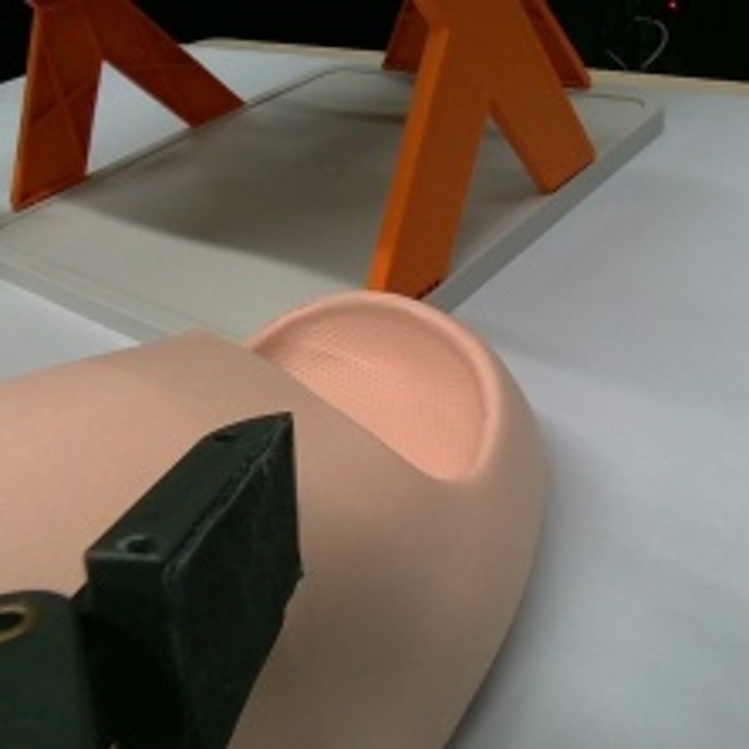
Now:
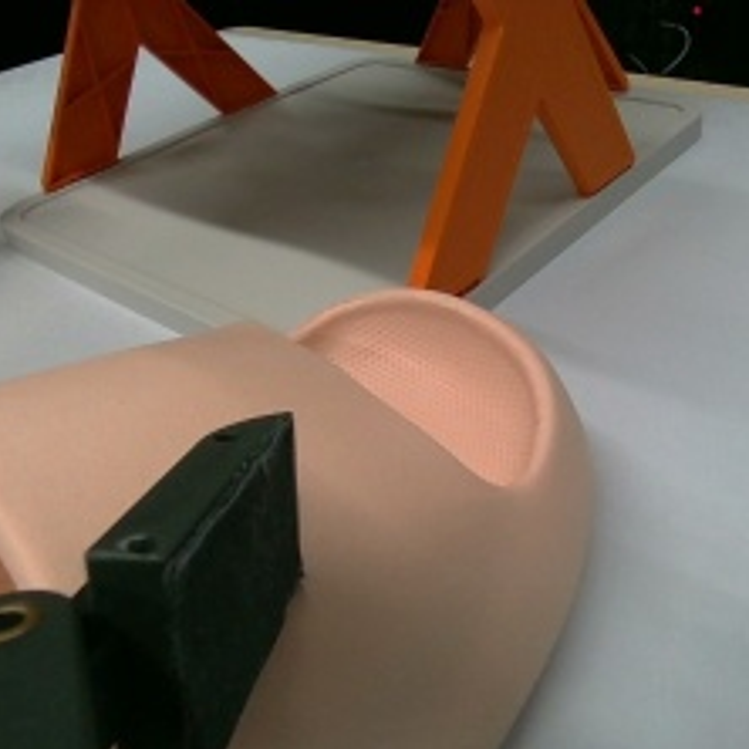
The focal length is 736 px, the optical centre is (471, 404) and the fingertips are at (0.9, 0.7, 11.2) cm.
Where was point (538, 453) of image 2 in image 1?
[484, 448]
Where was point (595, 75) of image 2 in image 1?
[547, 73]
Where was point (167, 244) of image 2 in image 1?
[133, 257]
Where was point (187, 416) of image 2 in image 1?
[126, 426]
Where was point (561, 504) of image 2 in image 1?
[508, 496]
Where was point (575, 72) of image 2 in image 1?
[526, 71]
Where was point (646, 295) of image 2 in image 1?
[607, 289]
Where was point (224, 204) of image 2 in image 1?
[190, 215]
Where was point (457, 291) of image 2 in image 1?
[415, 292]
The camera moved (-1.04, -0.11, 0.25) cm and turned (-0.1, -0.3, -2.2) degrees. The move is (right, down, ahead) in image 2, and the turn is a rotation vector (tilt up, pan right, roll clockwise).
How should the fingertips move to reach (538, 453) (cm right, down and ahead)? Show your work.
Match in image 1: (484, 448)
Lens distortion: small
Corrected for the turn = (484, 448) rotated by (0.1, 0.3, 2.2) degrees = (486, 447)
Disparity in x = 486 - 538 = -52 px
Pixels from centre = 486 - 471 = 15 px
Depth = (focal length * move right - pixels from centre * move ahead) / disparity = (736 * (-1.04) - 15 * 0.25) / (-52) = (-765.44 - 3.75) / (-52) = -769.19 / (-52) = 14.8 cm
Right of the camera = (x - centre x) * depth / focal length = (538 - 471) * 14.8 / 736 = 1.3 cm
Down from the camera = (y - centre y) * depth / focal length = (453 - 404) * 14.8 / 736 = 1.0 cm
Offset = (right, down, depth) - fingertips = (1.3, 1.0, 14.8) - (0.9, 0.7, 11.2) = (0.4, 0.3, 3.6) cm
Is that point where the fingertips would close? no
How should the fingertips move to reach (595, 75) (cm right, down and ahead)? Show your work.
Match in image 1: (547, 73)
Lens distortion: small
Corrected for the turn = (547, 73) rotated by (0.1, 0.3, 2.2) degrees = (564, 74)
Disparity in x = 564 - 595 = -31 px
Pixels from centre = 564 - 471 = 93 px
Depth = (focal length * move right - pixels from centre * move ahead) / disparity = (736 * (-1.04) - 93 * 0.25) / (-31) = (-765.44 - 23.25) / (-31) = -788.69 / (-31) = 25.4 cm
Right of the camera = (x - centre x) * depth / focal length = (595 - 471) * 25.4 / 736 = 4.3 cm
Down from the camera = (y - centre y) * depth / focal length = (75 - 404) * 25.4 / 736 = -11.4 cm
Offset = (right, down, depth) - fingertips = (4.3, -11.4, 25.4) - (0.9, 0.7, 11.2) = (3.4, -12.1, 14.2) cm
Is that point where the fingertips would close? no
